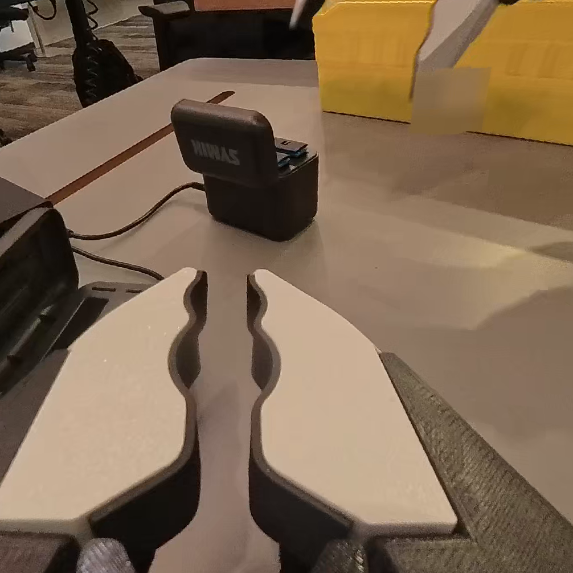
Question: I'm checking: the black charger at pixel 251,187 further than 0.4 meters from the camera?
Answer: No.

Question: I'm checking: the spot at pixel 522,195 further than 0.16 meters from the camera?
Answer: Yes.

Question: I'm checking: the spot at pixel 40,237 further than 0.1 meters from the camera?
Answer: Yes.

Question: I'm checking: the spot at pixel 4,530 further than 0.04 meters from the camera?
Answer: Yes.

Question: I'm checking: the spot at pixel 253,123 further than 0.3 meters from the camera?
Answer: No.

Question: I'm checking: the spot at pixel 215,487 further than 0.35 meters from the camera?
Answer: No.

